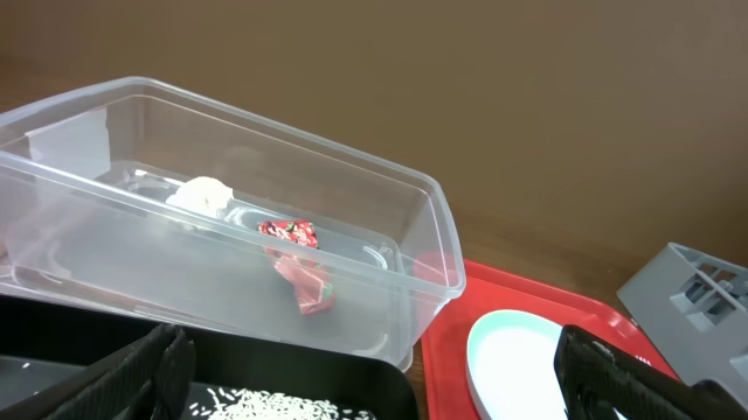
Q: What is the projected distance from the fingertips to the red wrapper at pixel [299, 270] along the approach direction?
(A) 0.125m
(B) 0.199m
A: (A) 0.125m
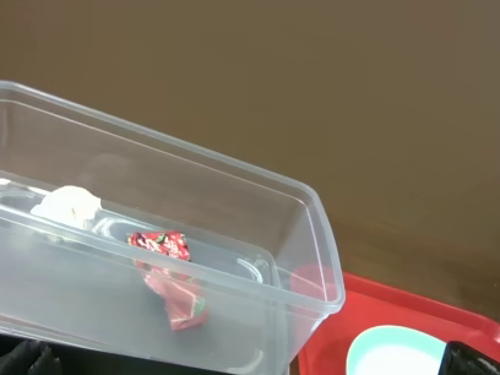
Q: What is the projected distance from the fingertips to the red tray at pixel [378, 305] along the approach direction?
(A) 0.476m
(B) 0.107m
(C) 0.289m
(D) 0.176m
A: (C) 0.289m
